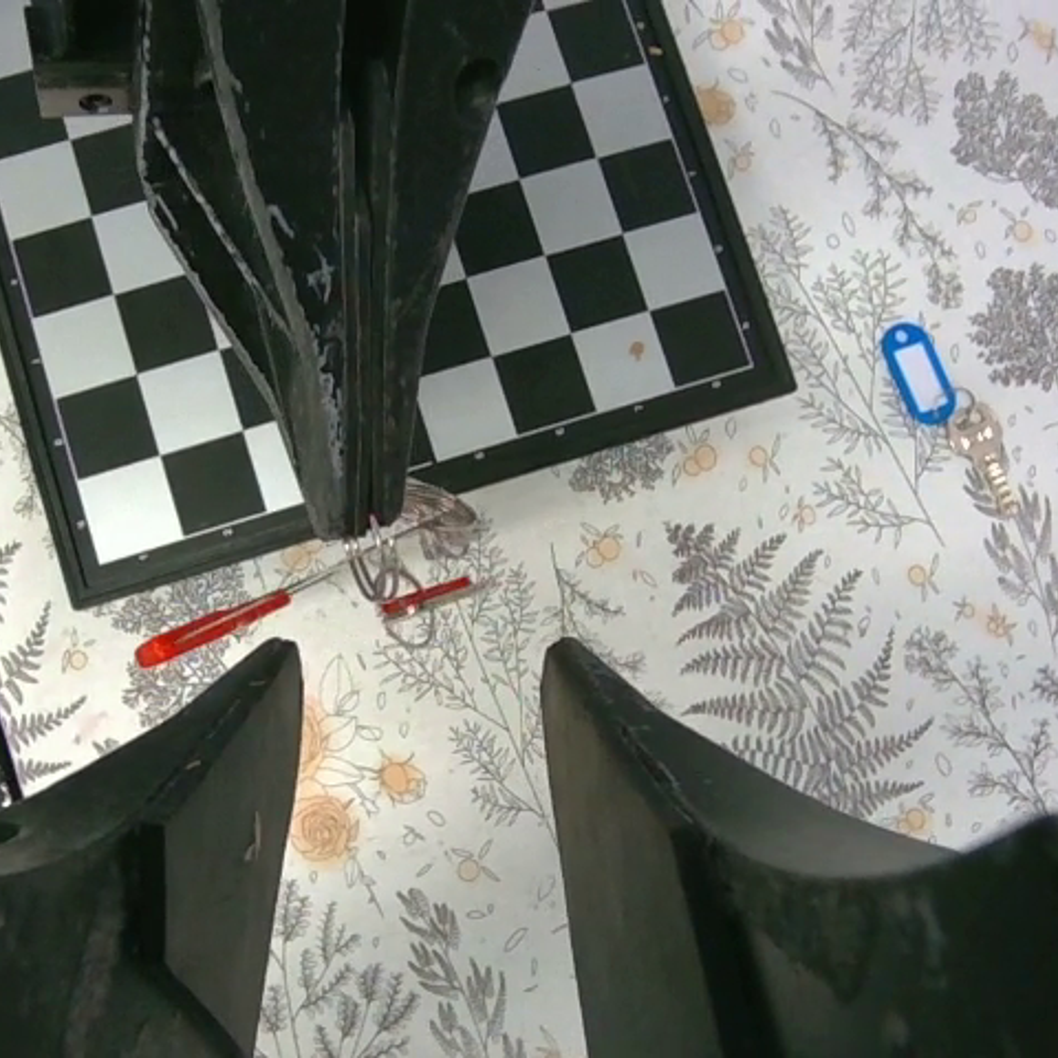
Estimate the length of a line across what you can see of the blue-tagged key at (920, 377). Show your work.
Actual size ≈ 5.0 cm
Endpoints: (896, 325), (942, 425)
Size in pixels = √((942 - 896)² + (425 - 325)²) = 110 px
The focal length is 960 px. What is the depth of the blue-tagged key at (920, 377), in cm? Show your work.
Depth = focal length · actual size / size in pixels = 960 · 5.0 / 110 = 43.6 cm
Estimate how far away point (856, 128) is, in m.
0.44
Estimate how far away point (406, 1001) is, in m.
0.40
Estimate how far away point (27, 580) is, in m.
0.41
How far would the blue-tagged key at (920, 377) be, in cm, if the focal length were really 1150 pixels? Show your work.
Depth = focal length · actual size / size in pixels = 1150 · 5.0 / 110 = 52.3 cm
